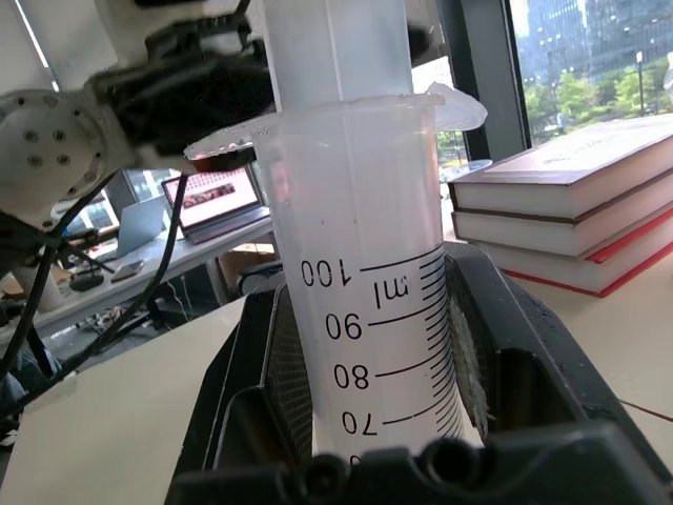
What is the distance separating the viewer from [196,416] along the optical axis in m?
0.06

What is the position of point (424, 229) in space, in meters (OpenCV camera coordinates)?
(0.017, -0.004, 0.074)

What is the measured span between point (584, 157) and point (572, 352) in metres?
0.46

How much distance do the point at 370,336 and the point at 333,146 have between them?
0.110ft

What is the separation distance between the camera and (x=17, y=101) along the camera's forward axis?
0.679 ft

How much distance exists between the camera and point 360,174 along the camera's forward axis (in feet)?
0.23

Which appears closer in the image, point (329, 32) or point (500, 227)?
point (329, 32)

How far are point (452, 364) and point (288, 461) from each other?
0.04 m

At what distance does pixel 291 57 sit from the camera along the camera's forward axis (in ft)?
0.23

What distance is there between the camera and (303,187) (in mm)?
72

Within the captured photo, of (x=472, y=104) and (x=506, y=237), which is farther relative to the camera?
(x=506, y=237)

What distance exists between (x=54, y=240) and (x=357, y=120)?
0.784 feet

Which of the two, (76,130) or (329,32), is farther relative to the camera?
(76,130)

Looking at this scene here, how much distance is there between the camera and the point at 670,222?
0.44 m

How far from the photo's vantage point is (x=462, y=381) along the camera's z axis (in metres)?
0.08

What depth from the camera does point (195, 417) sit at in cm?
6.1

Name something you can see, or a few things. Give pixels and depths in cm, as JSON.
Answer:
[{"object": "syringe", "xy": [363, 317], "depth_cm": 7.3}]

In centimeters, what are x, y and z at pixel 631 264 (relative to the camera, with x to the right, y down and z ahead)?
(31.3, 1.2, 42.5)
